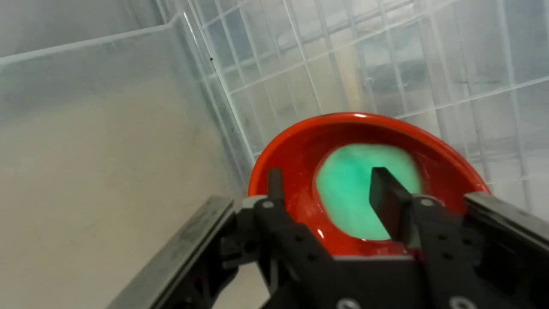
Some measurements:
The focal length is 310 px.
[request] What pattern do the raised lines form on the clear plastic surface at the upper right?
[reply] A grid pattern
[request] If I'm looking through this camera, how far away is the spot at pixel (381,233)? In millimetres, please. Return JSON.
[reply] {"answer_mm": 230}
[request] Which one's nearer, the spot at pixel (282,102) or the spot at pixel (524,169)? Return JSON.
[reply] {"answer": "spot at pixel (524,169)"}
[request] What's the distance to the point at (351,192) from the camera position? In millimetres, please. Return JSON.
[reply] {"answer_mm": 232}
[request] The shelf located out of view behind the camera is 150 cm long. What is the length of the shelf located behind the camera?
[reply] The shelf is 150 cm long.
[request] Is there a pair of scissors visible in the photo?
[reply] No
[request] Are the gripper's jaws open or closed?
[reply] The gripper's jaws are open.
